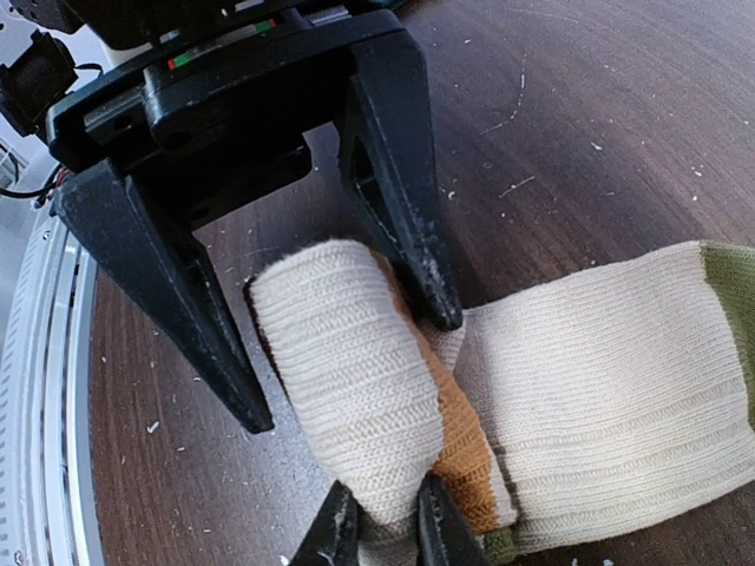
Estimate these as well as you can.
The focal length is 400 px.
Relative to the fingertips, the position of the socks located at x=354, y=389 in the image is higher.
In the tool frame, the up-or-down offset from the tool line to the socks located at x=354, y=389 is 33 mm up.
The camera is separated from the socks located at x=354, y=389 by 81 mm.
